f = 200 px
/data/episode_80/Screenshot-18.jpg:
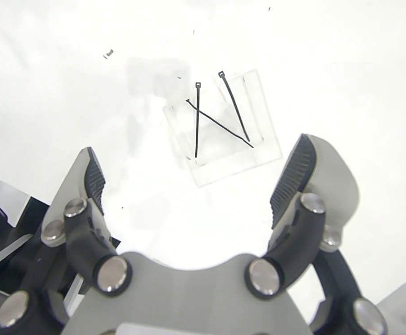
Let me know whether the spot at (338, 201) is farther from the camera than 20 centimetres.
No
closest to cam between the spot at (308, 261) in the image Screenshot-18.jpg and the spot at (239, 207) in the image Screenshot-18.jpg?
The spot at (308, 261) in the image Screenshot-18.jpg
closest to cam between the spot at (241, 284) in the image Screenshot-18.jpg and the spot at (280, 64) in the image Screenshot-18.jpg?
The spot at (241, 284) in the image Screenshot-18.jpg
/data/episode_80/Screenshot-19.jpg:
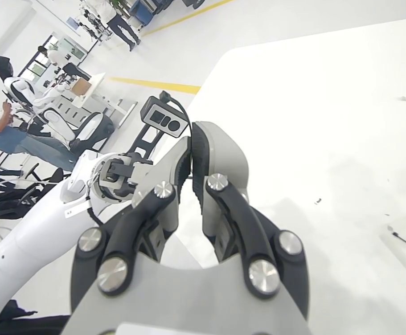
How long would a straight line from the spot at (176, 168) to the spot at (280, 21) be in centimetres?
214.3 centimetres
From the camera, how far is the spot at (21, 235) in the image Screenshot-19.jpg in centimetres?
31.8 centimetres
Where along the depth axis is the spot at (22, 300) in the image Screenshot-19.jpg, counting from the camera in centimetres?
224.8 centimetres
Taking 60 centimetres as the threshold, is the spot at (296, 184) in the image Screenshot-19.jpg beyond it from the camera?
No
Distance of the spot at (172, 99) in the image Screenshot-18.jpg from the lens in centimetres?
21.1 centimetres
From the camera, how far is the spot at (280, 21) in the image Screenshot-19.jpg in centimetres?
163.4 centimetres
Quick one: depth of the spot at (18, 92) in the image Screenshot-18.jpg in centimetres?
19.5 centimetres
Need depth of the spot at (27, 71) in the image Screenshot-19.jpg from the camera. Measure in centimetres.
410.8 centimetres
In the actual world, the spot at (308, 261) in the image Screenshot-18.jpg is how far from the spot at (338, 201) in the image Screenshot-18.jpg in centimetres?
3.1 centimetres
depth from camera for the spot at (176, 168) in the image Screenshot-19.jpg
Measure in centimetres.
10.1 centimetres
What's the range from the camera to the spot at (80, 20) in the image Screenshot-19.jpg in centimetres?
439.0 centimetres
